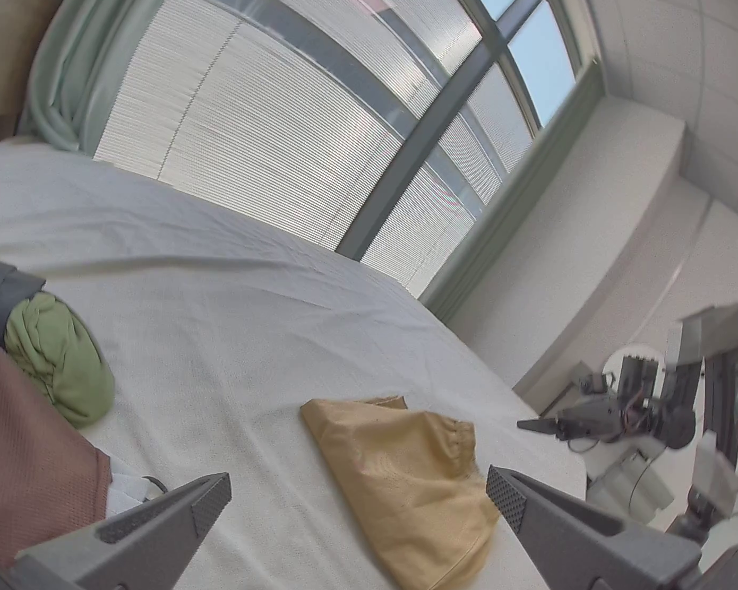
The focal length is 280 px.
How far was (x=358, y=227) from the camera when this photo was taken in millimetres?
1564

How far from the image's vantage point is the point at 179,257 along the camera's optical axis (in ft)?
1.421

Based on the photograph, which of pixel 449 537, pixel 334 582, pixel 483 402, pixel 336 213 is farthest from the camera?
pixel 336 213

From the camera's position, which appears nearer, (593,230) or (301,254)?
(301,254)

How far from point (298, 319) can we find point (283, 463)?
31.6 cm

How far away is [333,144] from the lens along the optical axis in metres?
1.252

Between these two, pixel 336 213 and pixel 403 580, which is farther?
pixel 336 213

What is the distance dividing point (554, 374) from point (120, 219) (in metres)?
2.888

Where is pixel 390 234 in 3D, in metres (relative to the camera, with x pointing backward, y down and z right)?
(-1.659, -0.363, 0.130)

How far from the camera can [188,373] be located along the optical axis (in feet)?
0.845

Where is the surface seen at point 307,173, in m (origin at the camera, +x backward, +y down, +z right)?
(-1.265, -0.586, -0.284)

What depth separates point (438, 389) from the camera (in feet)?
2.022

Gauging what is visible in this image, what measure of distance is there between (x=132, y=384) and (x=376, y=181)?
4.968 ft

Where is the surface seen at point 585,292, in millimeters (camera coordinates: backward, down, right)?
(-1692, -70, 1543)

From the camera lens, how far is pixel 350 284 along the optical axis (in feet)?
3.277

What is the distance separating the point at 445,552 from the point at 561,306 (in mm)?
2079

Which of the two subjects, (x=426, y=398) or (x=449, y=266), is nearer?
(x=426, y=398)

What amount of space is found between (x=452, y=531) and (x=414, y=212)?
1644mm

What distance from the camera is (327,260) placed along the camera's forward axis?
44.47 inches

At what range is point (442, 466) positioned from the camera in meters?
0.330

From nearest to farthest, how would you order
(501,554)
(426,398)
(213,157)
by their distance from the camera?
(501,554) → (426,398) → (213,157)

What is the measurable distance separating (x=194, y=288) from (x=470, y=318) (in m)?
2.109

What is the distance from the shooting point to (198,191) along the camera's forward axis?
1.012 metres
